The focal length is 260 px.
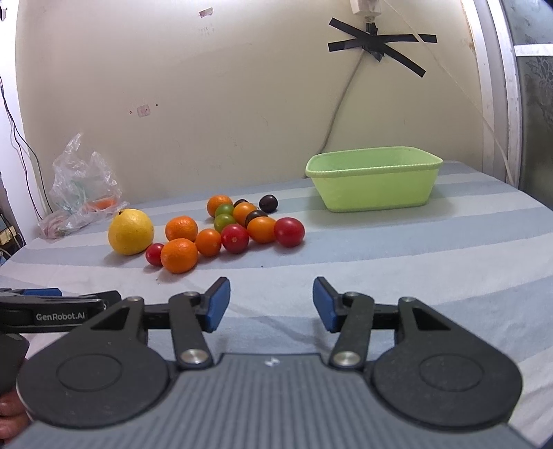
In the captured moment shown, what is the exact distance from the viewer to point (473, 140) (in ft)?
1.315

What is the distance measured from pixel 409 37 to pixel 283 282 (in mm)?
493

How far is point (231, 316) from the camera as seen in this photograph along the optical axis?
0.173 metres

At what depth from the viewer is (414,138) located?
43.0cm

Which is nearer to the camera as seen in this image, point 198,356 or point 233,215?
point 198,356

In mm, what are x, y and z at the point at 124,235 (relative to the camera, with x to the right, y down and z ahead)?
(-179, 15, 276)

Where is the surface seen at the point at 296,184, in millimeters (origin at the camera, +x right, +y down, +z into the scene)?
(43, -68, 444)

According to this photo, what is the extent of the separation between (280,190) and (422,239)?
0.266m

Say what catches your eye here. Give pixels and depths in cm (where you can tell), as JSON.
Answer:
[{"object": "empty light green tub", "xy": [375, 180], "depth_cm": 25.6}, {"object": "big yellow citrus fruit", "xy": [130, 232], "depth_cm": 27.8}, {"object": "crumpled clear plastic bag", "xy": [80, 193]}]

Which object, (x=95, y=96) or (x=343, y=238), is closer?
(x=343, y=238)

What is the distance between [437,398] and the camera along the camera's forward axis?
36 millimetres

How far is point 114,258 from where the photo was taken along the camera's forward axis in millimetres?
297

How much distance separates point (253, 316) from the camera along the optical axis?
0.169m

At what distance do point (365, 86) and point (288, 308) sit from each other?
0.423 meters

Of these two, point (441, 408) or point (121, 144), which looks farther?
point (121, 144)

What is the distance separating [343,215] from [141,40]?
551mm

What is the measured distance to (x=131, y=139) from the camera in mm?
508

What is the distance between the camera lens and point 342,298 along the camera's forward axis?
0.318 feet
